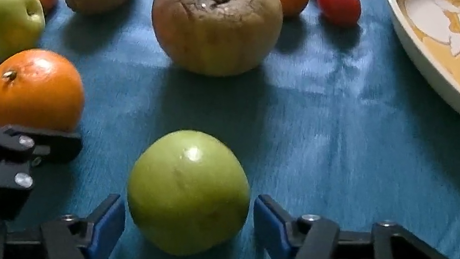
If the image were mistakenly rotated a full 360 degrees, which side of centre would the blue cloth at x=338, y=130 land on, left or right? right
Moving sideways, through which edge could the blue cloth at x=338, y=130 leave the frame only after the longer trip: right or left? left
